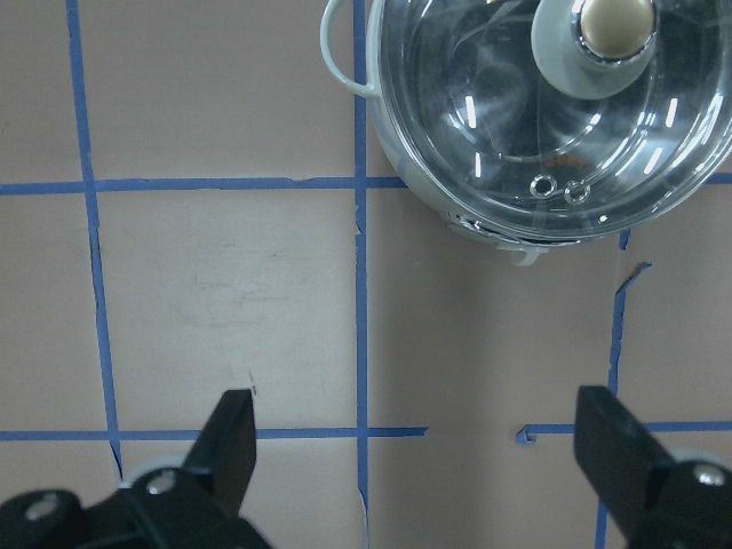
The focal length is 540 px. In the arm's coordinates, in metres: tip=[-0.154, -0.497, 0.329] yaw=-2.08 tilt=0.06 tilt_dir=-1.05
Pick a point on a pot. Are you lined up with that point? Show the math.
Pot: pixel (550, 122)
Spot straight below the gripper: (384, 261)
Offset right in the picture: about 0.125 m
Offset up in the picture: about 0.112 m
Picture right, in the arm's axes = (cos(yaw), sin(yaw)) = (cos(-2.08), sin(-2.08)) = (-0.487, -0.873)
Picture up, in the arm's axes = (-sin(yaw), cos(yaw)) = (0.873, -0.487)
Move = offset right * picture right + offset up * picture up = 0.125 * (-0.487, -0.873) + 0.112 * (0.873, -0.487) = (0.037, -0.164) m
Goal = tip + move = (-0.154, -0.497) + (0.037, -0.164) = (-0.117, -0.661) m
Length of the move = sqrt(0.037^2 + (-0.164)^2) = 0.168 m
Lined up (within 0.02 m)? 0.168 >= 0.02, so no
